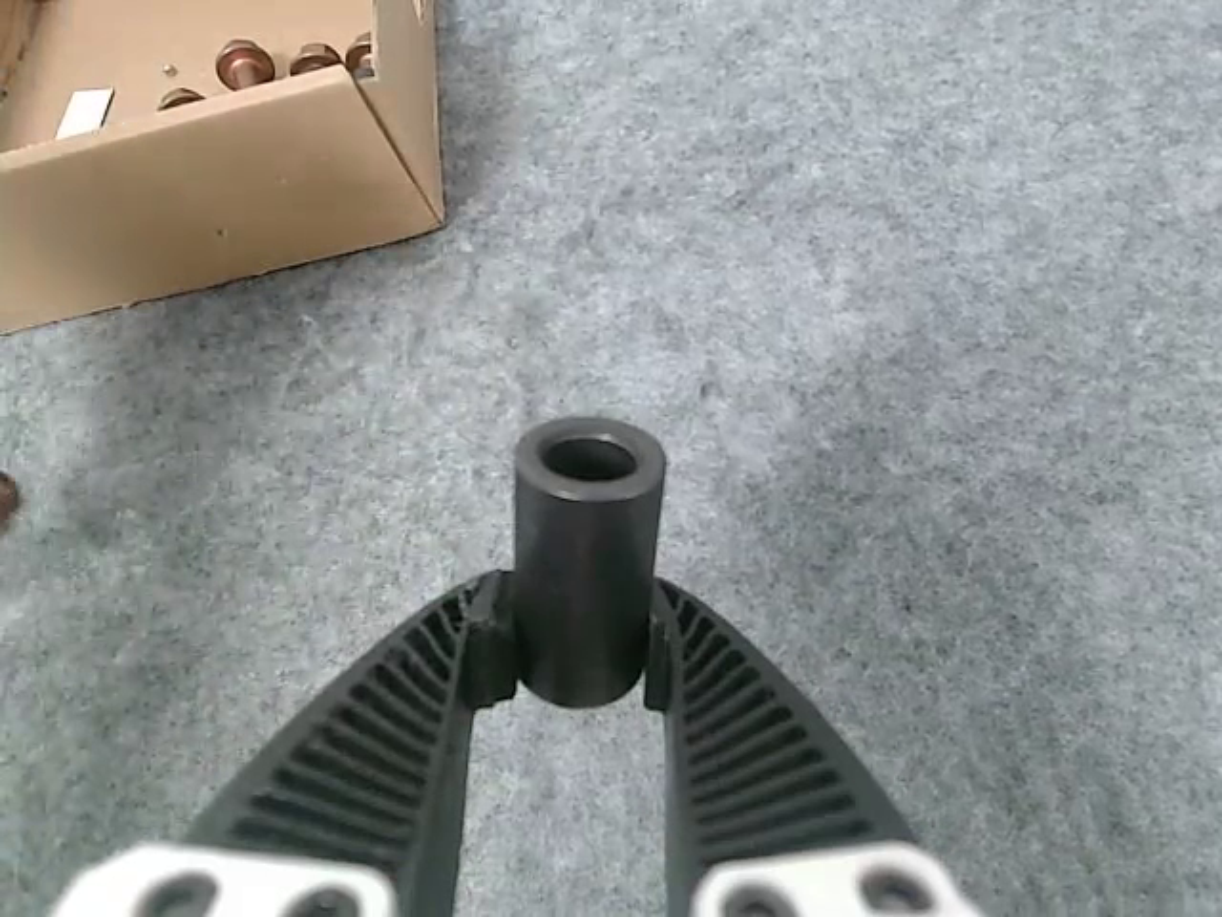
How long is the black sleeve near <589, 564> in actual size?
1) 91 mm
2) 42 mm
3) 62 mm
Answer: 2
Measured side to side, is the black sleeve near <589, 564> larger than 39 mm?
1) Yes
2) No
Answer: 2
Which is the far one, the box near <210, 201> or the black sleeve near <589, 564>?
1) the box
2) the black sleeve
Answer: 1
